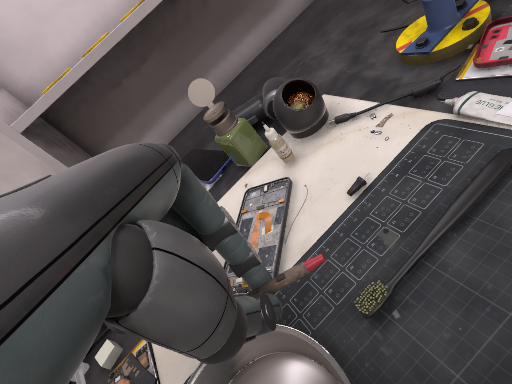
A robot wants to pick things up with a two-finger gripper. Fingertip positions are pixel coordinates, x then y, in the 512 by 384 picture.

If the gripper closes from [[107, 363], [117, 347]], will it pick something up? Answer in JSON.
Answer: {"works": false, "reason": "too_narrow"}

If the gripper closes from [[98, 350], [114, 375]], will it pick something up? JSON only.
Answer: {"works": true}

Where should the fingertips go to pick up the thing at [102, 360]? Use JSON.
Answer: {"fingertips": [[101, 372], [122, 339]]}

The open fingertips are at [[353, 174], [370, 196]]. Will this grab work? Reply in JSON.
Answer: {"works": true}

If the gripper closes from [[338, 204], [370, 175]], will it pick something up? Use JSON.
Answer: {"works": false, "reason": "slips"}

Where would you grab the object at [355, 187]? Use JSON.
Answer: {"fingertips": [[345, 176], [372, 199]]}

